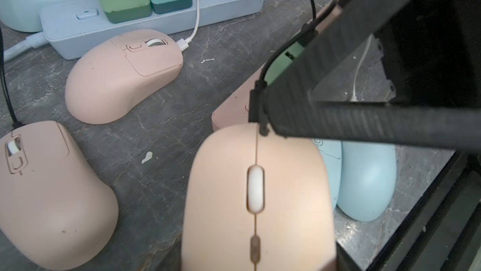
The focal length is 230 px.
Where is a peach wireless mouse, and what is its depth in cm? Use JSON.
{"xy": [259, 266], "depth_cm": 7.5}
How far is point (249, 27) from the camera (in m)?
0.285
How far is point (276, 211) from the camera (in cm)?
7.9
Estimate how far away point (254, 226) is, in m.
0.078
